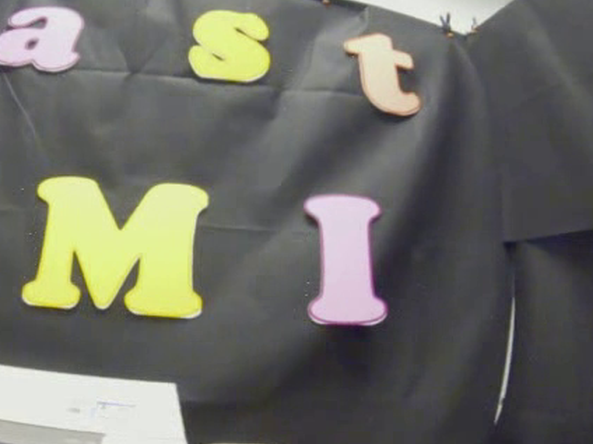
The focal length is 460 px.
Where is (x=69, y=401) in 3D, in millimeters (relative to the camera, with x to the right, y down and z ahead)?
(-250, 233, 423)

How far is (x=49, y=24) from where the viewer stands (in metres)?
0.895

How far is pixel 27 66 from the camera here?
0.860 metres

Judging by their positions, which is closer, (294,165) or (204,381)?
(204,381)

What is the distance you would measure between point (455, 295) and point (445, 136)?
44.7cm

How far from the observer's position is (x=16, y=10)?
2.884 ft

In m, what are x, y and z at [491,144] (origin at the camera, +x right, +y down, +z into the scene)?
(0.572, -0.262, 1.173)

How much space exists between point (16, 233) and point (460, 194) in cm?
103.0

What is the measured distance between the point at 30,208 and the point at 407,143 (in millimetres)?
877

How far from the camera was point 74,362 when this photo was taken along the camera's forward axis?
0.729 meters

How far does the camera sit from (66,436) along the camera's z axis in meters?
0.327

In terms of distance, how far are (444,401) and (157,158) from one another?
0.883 m

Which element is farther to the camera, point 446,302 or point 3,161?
point 446,302

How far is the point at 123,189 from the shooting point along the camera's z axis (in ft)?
2.826

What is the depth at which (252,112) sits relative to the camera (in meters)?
0.998

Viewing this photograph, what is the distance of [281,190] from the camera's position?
3.147 ft

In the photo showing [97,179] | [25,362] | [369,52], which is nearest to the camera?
[25,362]

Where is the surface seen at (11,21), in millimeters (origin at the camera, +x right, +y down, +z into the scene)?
(-633, -622, 866)

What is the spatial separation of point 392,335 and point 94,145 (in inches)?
30.74

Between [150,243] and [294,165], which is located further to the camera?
[294,165]

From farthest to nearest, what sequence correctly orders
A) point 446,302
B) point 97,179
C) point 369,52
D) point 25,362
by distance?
point 369,52
point 446,302
point 97,179
point 25,362

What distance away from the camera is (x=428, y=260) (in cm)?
100.4

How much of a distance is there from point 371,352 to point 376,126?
1.940 ft
